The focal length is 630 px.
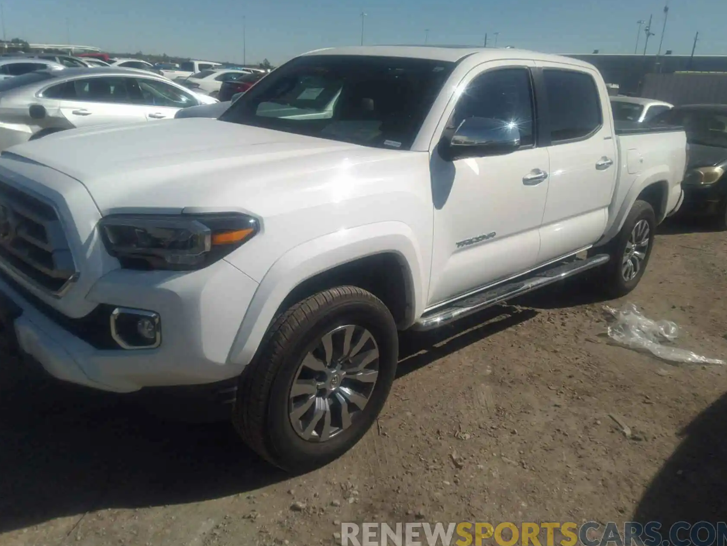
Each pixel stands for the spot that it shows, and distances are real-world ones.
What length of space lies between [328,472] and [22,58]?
55.6 ft

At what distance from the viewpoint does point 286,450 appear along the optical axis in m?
2.80

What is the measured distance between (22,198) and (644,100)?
11.3m

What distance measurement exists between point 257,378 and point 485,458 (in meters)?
1.36

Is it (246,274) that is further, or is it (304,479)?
(304,479)

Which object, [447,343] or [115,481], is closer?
[115,481]

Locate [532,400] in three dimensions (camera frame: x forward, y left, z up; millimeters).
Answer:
(3863, -1032, -777)

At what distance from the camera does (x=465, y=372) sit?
13.5 ft

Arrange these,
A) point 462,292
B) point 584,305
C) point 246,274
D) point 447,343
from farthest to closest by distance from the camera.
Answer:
point 584,305, point 447,343, point 462,292, point 246,274

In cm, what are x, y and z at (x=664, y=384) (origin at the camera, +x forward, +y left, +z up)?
(418, -197, -73)

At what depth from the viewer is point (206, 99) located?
31.8 ft

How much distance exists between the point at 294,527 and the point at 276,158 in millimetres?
1635

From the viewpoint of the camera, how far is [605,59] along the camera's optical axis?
4306 cm

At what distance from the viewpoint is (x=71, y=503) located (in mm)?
2705

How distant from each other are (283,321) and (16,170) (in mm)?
1428

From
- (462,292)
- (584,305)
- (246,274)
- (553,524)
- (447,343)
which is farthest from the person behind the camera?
(584,305)

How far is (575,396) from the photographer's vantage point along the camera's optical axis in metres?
3.94

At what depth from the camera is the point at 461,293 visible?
12.2ft

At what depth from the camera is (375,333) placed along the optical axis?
3.07m

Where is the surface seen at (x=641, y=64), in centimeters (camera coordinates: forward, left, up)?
(4170, -1846, 1384)

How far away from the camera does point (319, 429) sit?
2.97m

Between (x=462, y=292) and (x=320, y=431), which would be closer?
(x=320, y=431)

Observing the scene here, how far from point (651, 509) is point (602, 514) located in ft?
0.82
